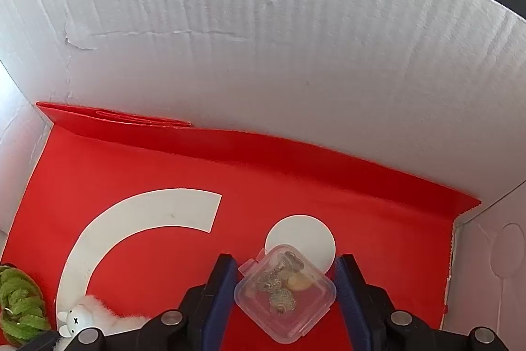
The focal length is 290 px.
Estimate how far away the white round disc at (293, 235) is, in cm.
13.2
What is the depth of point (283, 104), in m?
0.102
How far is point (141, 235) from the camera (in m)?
0.129
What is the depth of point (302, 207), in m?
0.135
